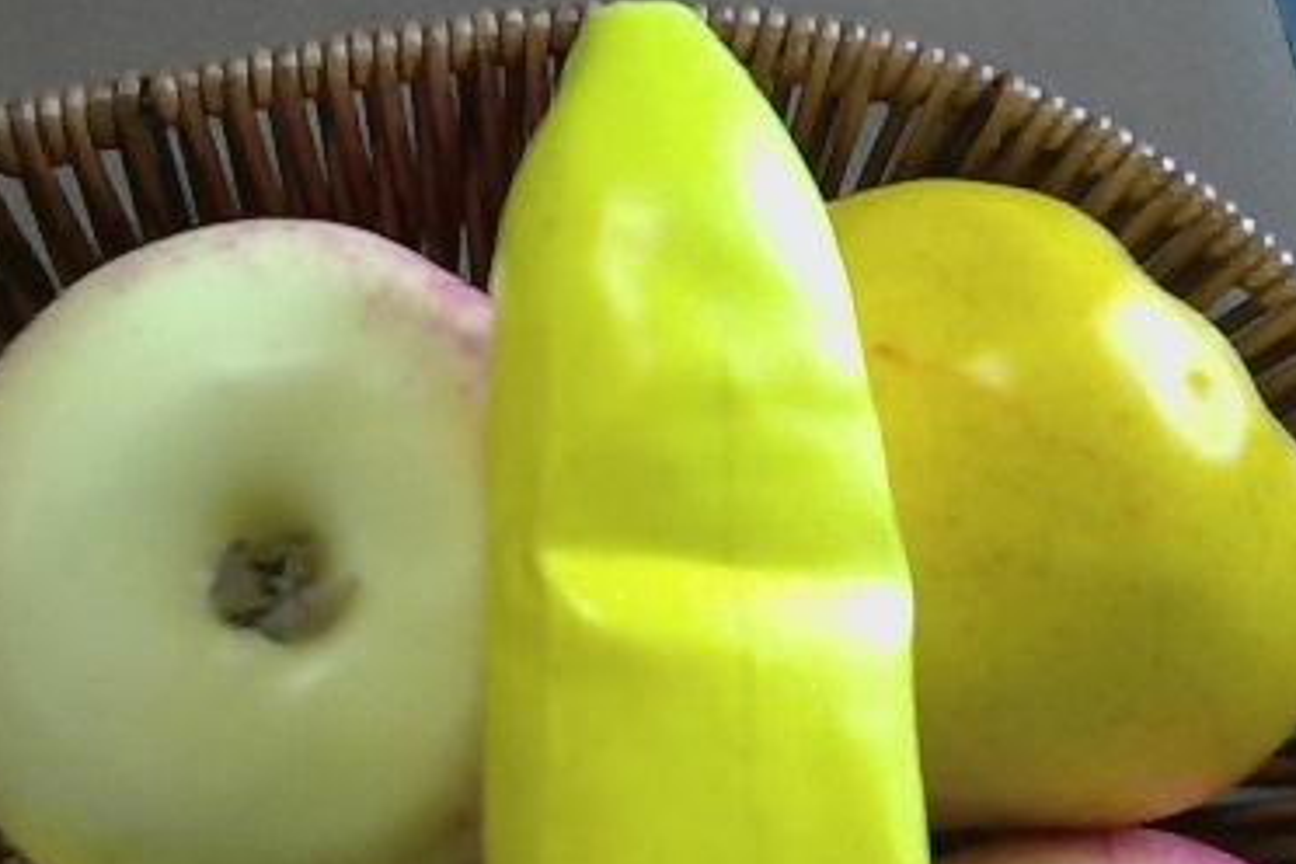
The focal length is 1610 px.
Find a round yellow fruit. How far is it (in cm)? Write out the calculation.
Pixel: (1127, 541)
Opposite edges: (1060, 203), (1159, 812)
Size in the image = sqrt((1159 - 1060)**2 + (812 - 203)**2) = 617 px
Actual size ~ 6.6 cm
Distance = focal length * actual size / size in the image = 1610 * 6.6 / 617 = 17.2 cm
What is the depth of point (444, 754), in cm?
15.6
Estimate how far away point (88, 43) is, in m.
0.247
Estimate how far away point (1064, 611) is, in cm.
15.8
